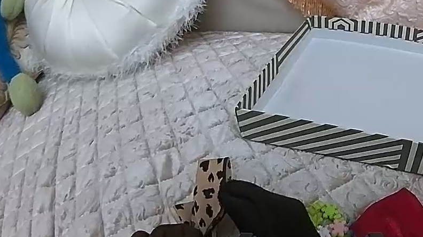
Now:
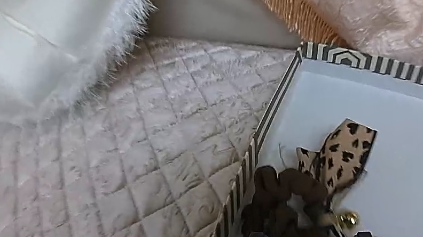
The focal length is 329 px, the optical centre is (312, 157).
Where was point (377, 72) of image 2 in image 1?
[363, 32]
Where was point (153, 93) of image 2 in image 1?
[207, 54]
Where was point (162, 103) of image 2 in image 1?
[214, 58]
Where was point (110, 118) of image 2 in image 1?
[175, 67]
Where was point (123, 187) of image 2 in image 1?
[184, 99]
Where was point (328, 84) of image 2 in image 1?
[329, 45]
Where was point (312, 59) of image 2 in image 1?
[318, 27]
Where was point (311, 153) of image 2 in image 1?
hidden
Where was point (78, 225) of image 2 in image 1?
[148, 120]
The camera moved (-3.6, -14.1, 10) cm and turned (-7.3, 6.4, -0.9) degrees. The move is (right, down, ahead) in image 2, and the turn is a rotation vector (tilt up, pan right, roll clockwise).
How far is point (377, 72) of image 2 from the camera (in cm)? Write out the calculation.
In image 1: (363, 32)
Lens distortion: too large to triangulate
Estimated depth ≈ 30.0 cm
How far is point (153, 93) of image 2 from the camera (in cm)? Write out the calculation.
In image 1: (207, 54)
Lens distortion: too large to triangulate
Estimated depth ≈ 30.2 cm
